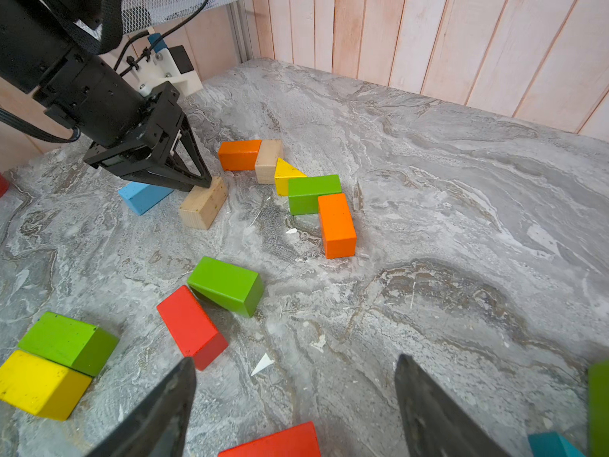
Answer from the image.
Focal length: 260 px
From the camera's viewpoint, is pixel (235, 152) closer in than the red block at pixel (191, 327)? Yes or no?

No.

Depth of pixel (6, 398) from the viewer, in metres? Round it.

0.18 m.

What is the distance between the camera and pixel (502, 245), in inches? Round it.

10 in.

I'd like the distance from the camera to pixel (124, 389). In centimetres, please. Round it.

20 cm.

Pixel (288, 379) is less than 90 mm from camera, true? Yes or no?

No.

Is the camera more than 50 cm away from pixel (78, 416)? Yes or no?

No.

